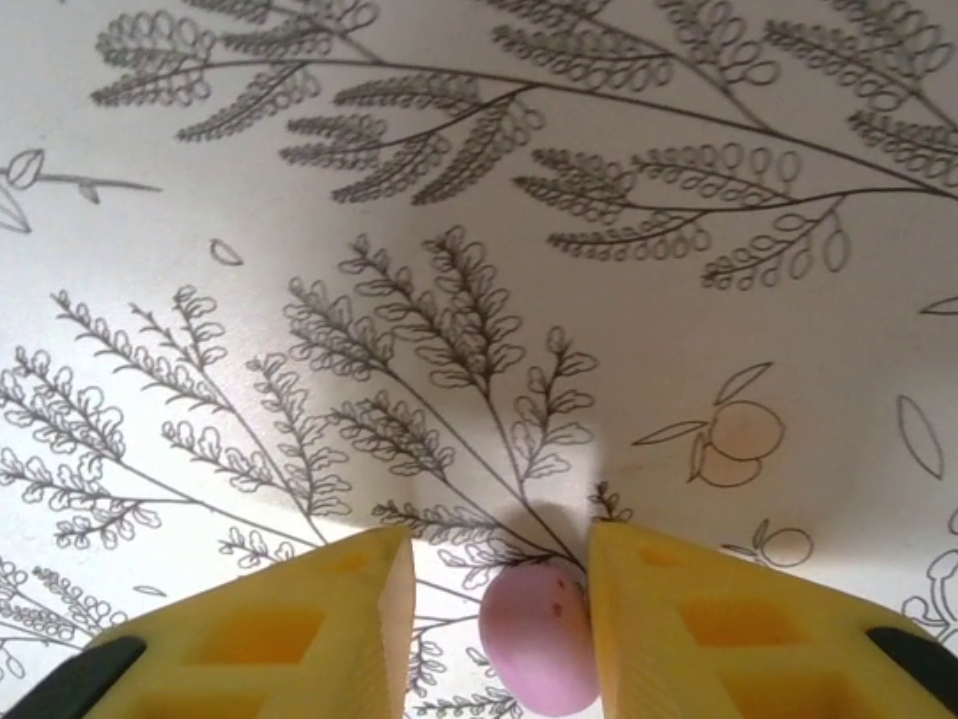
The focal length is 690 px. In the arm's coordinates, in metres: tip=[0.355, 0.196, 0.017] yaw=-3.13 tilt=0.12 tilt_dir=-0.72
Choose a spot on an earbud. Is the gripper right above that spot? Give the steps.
Earbud: pixel (537, 641)
Where the gripper would land: (503, 533)
Gap right in the image ~ 0.006 m
Gap up in the image ~ -0.009 m
Image right, in the arm's axes = (cos(yaw), sin(yaw)) = (cos(-3.13), sin(-3.13)) = (-1.000, -0.012)
Image up, in the arm's axes = (-sin(yaw), cos(yaw)) = (0.012, -1.000)
Move = gap right * image right + gap up * image up = 0.006 * (-1.000, -0.012) + (-0.009) * (0.012, -1.000) = (-0.006, 0.009) m
New position = tip + move = (0.355, 0.196) + (-0.006, 0.009) = (0.349, 0.205) m
Length of the move = sqrt((-0.006)**2 + 0.009**2) = 0.011 m
Lined up (within 0.02 m)? 0.011 < 0.02, so yes
